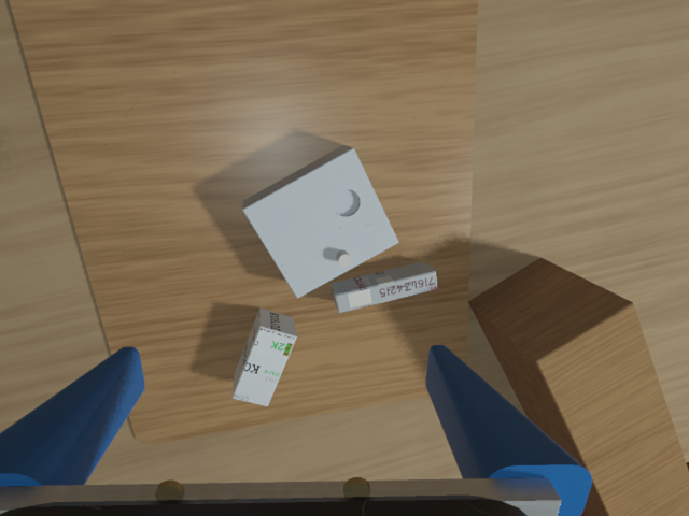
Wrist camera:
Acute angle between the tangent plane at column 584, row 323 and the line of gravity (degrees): 0°
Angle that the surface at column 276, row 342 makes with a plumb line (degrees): 90°
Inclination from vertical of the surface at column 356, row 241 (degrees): 90°
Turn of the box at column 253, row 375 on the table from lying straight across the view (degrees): 67°
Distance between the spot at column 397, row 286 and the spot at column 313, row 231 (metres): 0.074 m
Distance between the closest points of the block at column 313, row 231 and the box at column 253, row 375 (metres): 0.026 m
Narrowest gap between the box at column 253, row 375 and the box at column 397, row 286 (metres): 0.032 m
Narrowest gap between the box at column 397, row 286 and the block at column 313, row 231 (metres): 0.015 m
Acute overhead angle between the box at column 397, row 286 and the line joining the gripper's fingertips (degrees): 11°
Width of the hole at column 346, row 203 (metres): 0.017 m
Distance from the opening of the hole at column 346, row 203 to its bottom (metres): 0.004 m
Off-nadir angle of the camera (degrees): 21°
